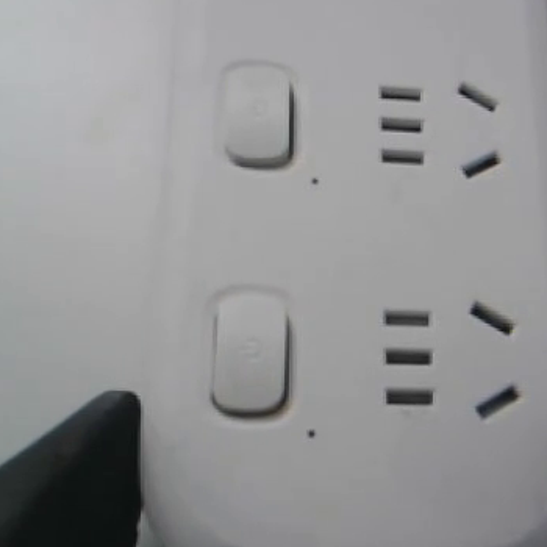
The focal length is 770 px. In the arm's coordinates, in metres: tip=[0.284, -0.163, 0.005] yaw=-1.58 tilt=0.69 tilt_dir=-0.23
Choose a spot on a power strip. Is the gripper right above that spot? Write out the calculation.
Power strip: pixel (368, 243)
Spot straight below the gripper: (373, 474)
Offset right in the image ≈ -0.001 m
Offset up in the image ≈ 0.036 m
Image right, in the arm's axes = (cos(yaw), sin(yaw)) = (cos(-1.58), sin(-1.58)) = (-0.009, -1.000)
Image up, in the arm's axes = (-sin(yaw), cos(yaw)) = (1.000, -0.009)
Move = offset right × image right + offset up × image up = -0.001 × (-0.009, -1.000) + 0.036 × (1.000, -0.009) = (0.036, 0.001) m
New position = tip + move = (0.284, -0.163) + (0.036, 0.001) = (0.320, -0.162) m
Distance to move = √(0.036² + 0.001²) = 0.036 m
Lined up (within 0.02 m)? 0.036 ≥ 0.02, so no
